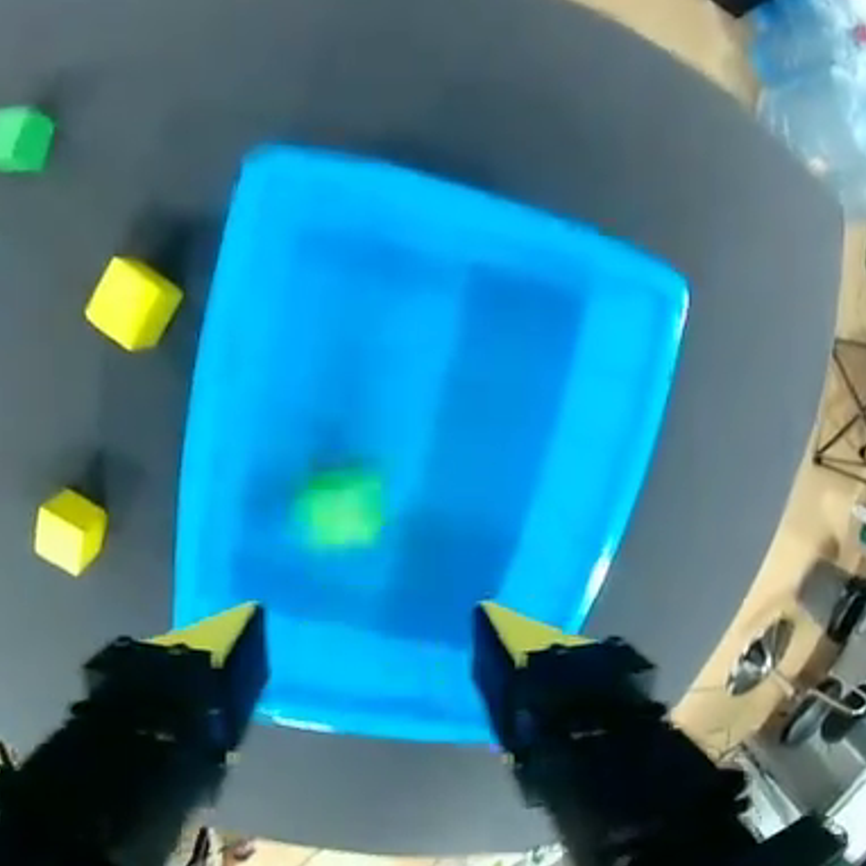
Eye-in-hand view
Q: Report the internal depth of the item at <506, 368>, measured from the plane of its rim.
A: 0.07 meters
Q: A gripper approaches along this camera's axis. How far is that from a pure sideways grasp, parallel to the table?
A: 75 degrees
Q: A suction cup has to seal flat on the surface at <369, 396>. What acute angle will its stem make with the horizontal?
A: 89 degrees
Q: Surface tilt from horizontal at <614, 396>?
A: 87 degrees
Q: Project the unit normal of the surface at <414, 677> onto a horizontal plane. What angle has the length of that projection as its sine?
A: 89 degrees
